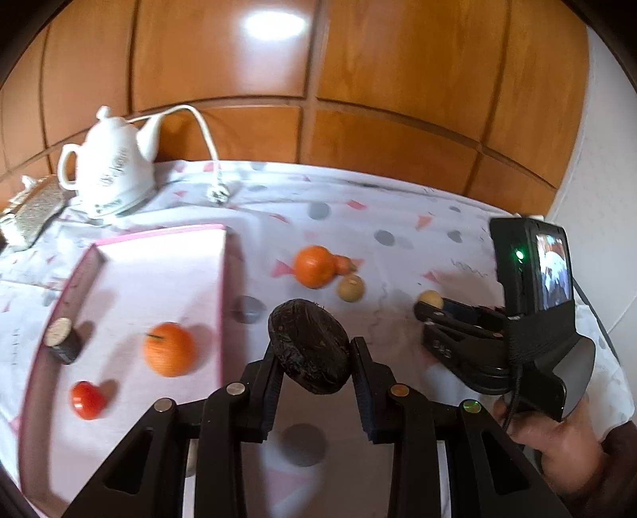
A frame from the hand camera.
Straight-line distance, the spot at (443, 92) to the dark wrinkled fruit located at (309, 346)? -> ~510 mm.
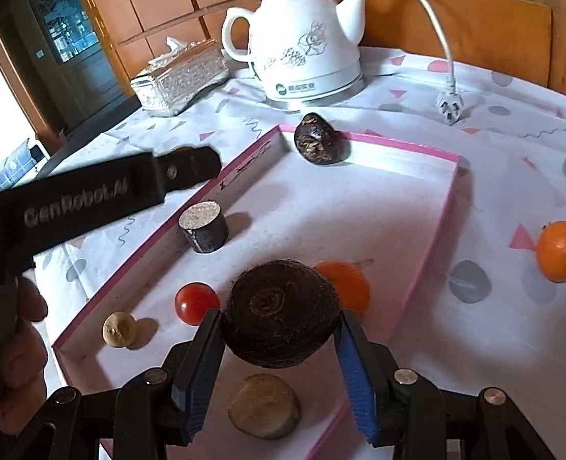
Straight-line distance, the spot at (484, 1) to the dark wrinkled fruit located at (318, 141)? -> ~320 mm.
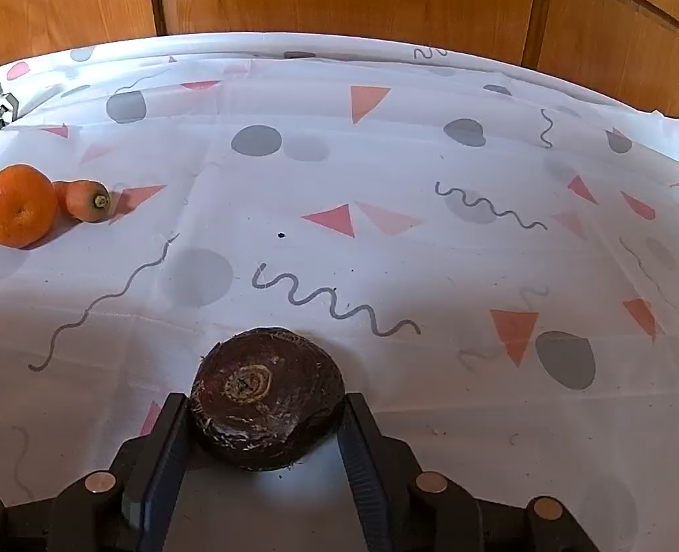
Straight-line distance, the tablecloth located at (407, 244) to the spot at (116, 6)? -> ~388 mm.
